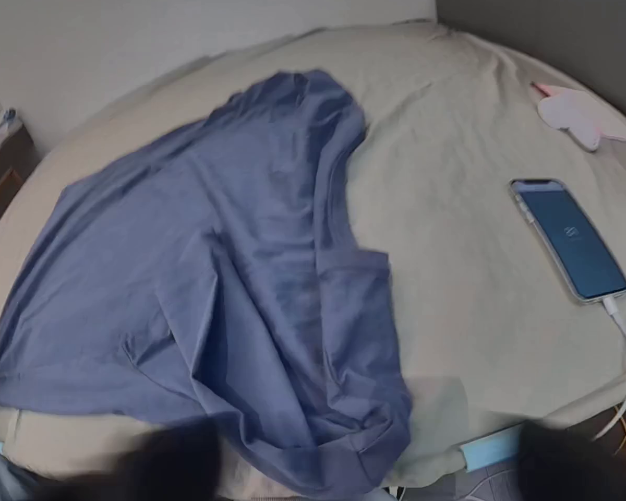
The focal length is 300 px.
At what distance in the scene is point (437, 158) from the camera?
0.268 metres

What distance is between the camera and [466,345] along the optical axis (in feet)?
0.498

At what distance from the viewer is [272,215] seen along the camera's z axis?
25.7 cm

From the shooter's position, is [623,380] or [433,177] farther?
[433,177]

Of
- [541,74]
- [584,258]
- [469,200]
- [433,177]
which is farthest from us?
[541,74]

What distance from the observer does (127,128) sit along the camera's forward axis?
601 mm

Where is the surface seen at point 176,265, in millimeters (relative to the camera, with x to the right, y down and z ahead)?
(-118, 10, 241)

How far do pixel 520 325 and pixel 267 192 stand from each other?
9.32 inches

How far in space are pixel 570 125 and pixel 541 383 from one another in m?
0.371

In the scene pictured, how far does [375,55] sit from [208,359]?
0.614 m

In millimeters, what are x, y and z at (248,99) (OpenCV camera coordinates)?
(-104, -225, 410)

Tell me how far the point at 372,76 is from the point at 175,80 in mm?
708

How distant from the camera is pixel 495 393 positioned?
0.129 metres

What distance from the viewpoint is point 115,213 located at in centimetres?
34.1

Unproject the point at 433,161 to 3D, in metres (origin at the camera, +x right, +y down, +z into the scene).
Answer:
(0.113, -0.090, 0.266)

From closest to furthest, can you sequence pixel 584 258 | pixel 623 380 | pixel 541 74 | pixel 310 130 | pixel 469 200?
pixel 623 380 → pixel 584 258 → pixel 469 200 → pixel 310 130 → pixel 541 74

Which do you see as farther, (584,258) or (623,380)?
(584,258)

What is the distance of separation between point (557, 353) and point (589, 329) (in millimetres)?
35

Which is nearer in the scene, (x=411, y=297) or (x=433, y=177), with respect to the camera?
(x=411, y=297)

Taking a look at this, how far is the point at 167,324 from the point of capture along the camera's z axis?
0.205 m

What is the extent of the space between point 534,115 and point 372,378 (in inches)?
15.79

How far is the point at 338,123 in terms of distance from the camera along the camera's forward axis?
1.078 feet

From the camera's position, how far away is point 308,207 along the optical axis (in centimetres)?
25.2
